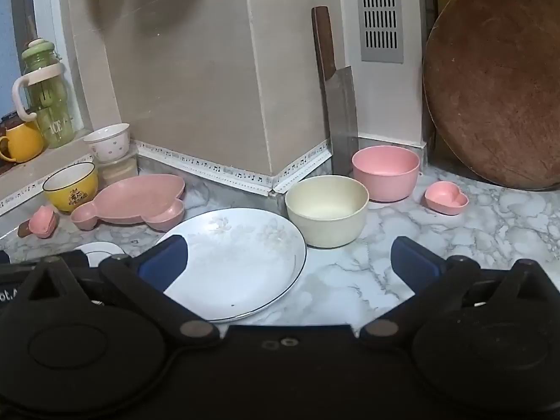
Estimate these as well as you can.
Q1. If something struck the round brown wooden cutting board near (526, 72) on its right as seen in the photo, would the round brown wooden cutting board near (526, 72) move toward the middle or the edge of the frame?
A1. the middle

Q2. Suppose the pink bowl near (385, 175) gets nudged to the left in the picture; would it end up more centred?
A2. yes

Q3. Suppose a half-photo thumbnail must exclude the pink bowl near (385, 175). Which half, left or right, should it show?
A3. left

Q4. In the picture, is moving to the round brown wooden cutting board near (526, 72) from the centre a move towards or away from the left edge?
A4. away from

